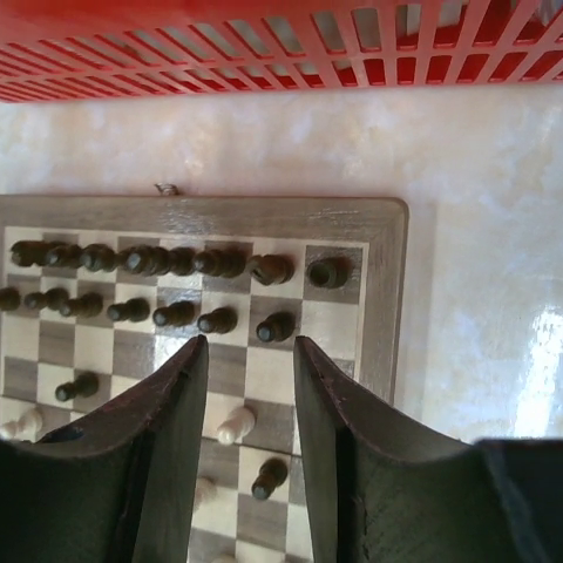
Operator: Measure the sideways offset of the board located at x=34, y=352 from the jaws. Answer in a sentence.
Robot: In the left-right direction, the board located at x=34, y=352 is displaced from the claw by 6 in to the left.
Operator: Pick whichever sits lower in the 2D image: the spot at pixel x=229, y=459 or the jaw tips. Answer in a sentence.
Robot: The spot at pixel x=229, y=459 is lower in the 2D image.
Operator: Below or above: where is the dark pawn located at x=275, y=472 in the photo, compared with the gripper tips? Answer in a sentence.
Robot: The dark pawn located at x=275, y=472 appears below the gripper tips in the photo.
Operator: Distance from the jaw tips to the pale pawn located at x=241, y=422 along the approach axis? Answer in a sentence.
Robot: For the fingertips to be even with the pale pawn located at x=241, y=422, the arm must advance 1 in.
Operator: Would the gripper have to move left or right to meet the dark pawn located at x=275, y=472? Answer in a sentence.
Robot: The lateral correction needed for the dark pawn located at x=275, y=472 is to the right.
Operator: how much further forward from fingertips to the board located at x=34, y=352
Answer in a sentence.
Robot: The along-axis distance from the fingertips to the board located at x=34, y=352 works out to 3 in.
